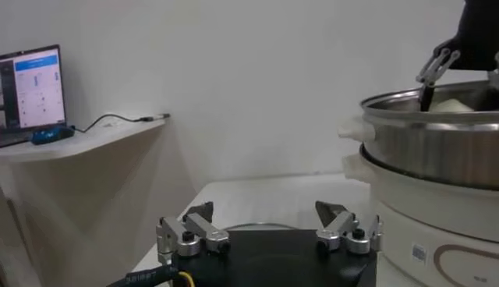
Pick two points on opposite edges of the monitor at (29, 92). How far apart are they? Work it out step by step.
True span ≈ 23.2 cm
Opposite edges: (26, 50), (33, 128)
Apparent span = √((33 - 26)² + (128 - 50)²) = 78 px
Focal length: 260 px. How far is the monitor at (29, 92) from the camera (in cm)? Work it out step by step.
Distance from the camera = focal length · true span / apparent span = 260 · 23.2 / 78 = 77.3 cm
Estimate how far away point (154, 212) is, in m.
0.868
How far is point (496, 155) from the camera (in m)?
0.223
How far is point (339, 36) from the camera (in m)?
0.621
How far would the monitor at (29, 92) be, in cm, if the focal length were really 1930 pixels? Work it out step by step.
Distance from the camera = focal length · true span / apparent span = 1930 · 23.2 / 78 = 574.1 cm
